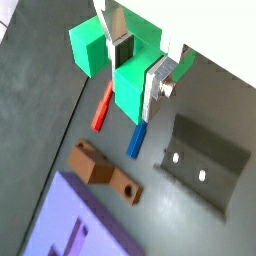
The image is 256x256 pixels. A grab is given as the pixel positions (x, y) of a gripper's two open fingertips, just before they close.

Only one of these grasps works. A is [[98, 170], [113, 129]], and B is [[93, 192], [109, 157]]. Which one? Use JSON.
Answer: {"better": "B", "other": "finger_hits_object"}

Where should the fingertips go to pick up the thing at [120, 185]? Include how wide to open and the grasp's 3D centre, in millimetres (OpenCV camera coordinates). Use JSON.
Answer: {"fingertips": [[95, 191], [107, 158]], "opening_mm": 53, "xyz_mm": [-44, 65, 294]}

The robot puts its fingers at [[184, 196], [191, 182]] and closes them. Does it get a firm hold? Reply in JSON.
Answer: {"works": true}

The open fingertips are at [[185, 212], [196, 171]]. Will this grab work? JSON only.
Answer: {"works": true}

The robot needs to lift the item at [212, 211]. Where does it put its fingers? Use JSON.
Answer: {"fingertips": [[183, 198], [191, 179]]}

